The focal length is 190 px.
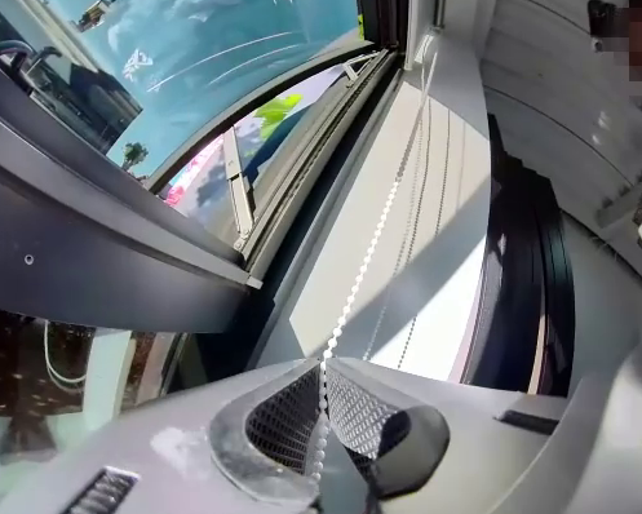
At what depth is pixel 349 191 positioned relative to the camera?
12.54 inches

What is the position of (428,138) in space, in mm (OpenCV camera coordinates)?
(217, -242, 336)

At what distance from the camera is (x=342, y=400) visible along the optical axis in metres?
0.086

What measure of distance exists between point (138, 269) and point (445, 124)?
1.833 ft

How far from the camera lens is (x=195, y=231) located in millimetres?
156

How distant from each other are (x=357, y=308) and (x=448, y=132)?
0.413 m

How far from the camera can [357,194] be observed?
1.032ft

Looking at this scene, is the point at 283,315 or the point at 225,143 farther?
the point at 225,143

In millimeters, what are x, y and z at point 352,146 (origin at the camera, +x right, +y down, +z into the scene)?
(54, -193, 313)

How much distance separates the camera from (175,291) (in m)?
0.146

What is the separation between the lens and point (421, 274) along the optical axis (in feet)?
0.837

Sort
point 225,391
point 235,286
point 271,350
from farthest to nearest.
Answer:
point 271,350
point 235,286
point 225,391

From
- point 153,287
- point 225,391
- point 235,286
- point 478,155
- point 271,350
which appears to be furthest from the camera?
point 478,155

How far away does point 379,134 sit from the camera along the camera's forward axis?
35.6 centimetres

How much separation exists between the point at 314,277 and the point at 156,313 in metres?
0.198

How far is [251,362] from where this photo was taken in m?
0.232

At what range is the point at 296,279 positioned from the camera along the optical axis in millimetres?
280

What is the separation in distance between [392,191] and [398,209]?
0.115 feet

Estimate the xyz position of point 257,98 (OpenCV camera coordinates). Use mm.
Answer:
(-145, -371, 374)

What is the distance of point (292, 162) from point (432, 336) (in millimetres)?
314

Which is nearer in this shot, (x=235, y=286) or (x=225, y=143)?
(x=235, y=286)

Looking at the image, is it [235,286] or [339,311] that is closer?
[235,286]

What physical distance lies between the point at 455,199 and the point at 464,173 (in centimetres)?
7.0
